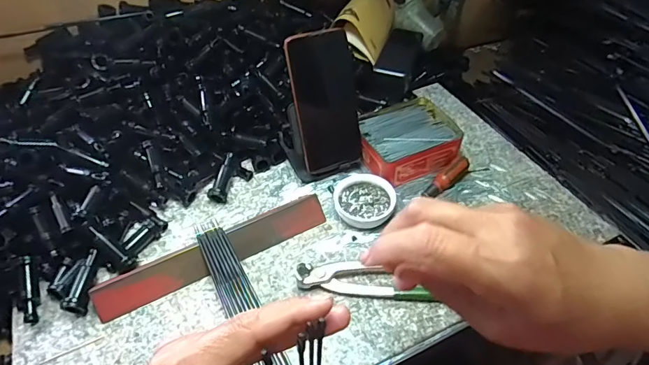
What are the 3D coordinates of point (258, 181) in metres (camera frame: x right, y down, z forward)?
(-0.089, -0.001, 0.579)

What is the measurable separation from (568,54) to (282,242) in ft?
1.692

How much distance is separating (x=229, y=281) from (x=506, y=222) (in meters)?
0.319

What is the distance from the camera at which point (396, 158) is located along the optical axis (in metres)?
0.554

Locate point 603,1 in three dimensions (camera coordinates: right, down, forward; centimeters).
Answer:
(42.7, -27.6, 65.7)

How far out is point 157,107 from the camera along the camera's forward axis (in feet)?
1.933

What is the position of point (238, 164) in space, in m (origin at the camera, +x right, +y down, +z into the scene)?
(-0.116, -0.024, 0.578)

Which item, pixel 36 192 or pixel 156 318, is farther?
pixel 36 192

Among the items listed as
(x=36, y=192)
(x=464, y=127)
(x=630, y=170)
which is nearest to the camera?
(x=36, y=192)

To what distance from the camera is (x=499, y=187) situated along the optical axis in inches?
21.96

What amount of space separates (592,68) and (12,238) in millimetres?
778

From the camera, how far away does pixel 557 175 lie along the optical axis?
0.590 meters

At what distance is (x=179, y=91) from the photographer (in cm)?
58.9

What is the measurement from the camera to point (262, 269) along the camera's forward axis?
481mm

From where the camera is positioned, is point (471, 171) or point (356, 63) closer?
point (471, 171)

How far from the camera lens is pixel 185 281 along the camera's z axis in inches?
18.59

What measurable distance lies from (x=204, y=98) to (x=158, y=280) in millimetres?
246

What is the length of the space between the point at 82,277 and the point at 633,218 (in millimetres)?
632

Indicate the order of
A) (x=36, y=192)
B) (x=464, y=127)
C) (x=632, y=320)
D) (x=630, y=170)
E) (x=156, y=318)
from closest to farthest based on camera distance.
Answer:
(x=632, y=320)
(x=156, y=318)
(x=36, y=192)
(x=630, y=170)
(x=464, y=127)

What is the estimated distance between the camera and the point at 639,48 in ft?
1.946

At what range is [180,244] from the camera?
511 mm

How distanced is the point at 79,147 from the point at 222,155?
0.579 ft

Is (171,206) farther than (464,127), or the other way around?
(464,127)
